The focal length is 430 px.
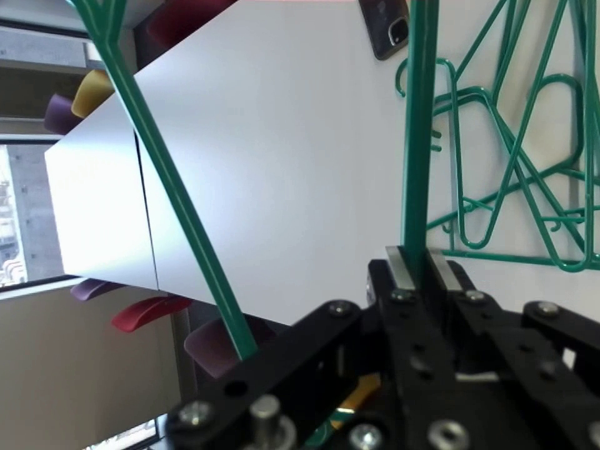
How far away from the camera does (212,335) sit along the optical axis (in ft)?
4.537

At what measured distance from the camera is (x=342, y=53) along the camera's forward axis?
2.444 ft

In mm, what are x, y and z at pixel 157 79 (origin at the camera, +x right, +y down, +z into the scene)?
(-425, -440, 1320)

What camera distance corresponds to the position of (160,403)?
332.0 cm

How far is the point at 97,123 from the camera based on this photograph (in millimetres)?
1812

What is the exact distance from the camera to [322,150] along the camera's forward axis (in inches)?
32.16

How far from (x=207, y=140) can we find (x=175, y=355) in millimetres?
2670

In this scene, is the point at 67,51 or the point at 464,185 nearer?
the point at 464,185

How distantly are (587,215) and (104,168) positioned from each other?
1.774 meters

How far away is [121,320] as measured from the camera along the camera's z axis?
1.892 m

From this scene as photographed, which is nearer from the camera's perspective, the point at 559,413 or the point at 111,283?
the point at 559,413

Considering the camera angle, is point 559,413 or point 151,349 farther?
point 151,349

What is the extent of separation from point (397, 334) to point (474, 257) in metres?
0.550

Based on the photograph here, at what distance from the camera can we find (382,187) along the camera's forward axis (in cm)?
71.5

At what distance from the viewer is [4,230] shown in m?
2.951

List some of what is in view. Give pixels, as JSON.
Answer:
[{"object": "thin green triangular hanger", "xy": [419, 137]}]

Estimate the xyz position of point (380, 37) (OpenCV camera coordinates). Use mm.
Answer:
(128, -295, 665)

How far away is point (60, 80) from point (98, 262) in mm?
1388
